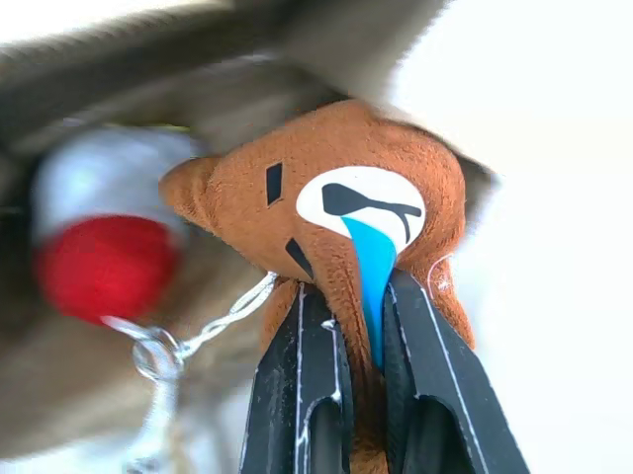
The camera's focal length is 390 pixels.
Between the spot at pixel (435,421) and the brown plush toy at (341,232), which is nearer the lens? Answer in a sentence.
The spot at pixel (435,421) is closer to the camera.
Between the spot at pixel (266,180) and the spot at pixel (322,317), which is nearer the lens? Answer in a sentence.
The spot at pixel (322,317) is closer to the camera.
Please estimate how far the spot at pixel (285,268) lies from the spot at pixel (364,328). Roughly is fine. Tell me briefly.
Looks like 1 in.
Distance of the spot at pixel (322,317) relative to the spot at pixel (435,421)? Roughly is fine. Tell me briefly.
Roughly 1 in.
